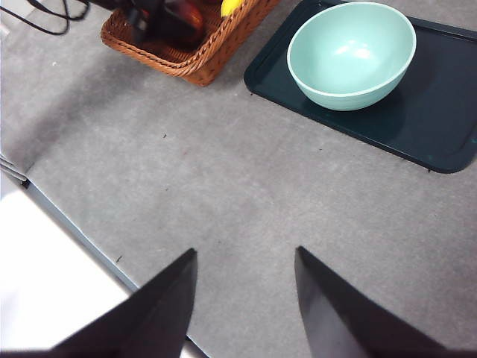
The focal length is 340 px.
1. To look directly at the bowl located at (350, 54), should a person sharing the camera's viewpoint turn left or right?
right
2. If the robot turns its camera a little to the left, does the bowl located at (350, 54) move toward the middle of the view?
no
